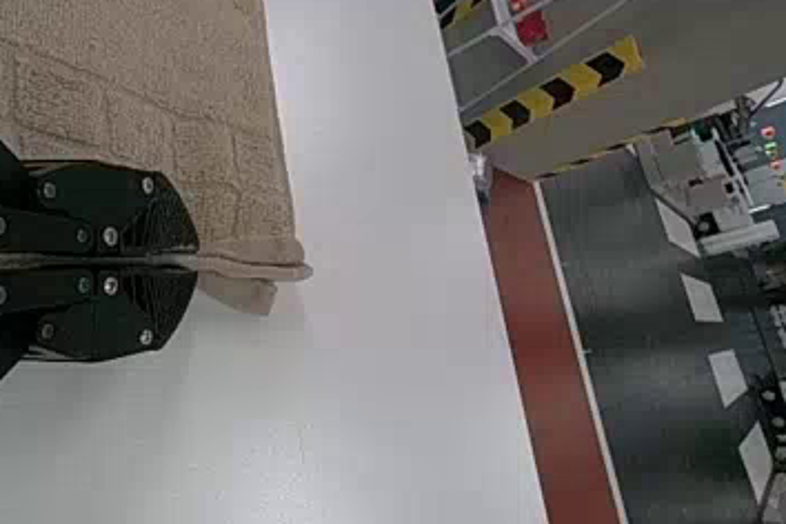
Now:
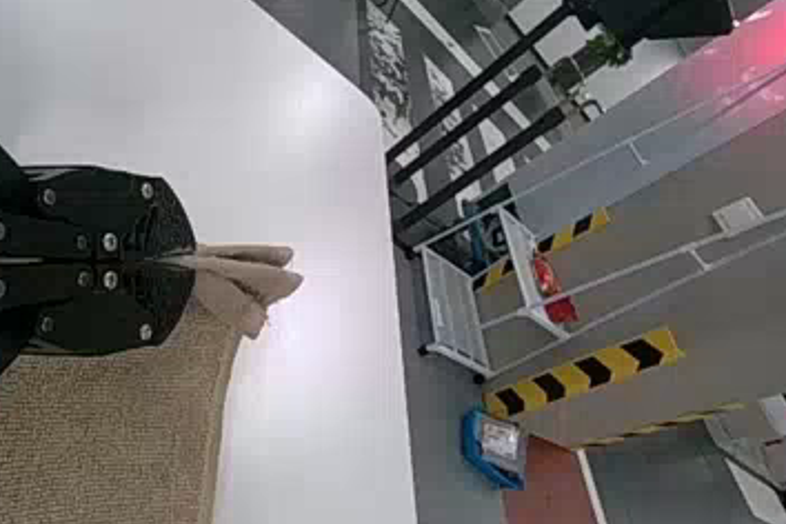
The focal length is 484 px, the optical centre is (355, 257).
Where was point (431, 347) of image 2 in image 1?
hidden
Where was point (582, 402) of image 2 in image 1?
[545, 126]
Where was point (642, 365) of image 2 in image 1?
[604, 79]
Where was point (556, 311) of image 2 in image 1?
[526, 30]
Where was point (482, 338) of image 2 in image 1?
[451, 75]
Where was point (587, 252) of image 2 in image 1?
out of view
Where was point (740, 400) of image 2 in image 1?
[685, 115]
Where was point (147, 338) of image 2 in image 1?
on the gripper
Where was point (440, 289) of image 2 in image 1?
hidden
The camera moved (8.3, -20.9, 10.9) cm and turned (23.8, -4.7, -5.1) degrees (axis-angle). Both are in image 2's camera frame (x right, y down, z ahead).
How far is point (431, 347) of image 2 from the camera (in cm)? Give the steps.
Match in image 1: hidden, so can't triangulate
Estimated depth: about 198.6 cm
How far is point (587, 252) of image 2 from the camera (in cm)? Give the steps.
Match in image 1: out of view, so can't triangulate
Estimated depth: about 209.9 cm
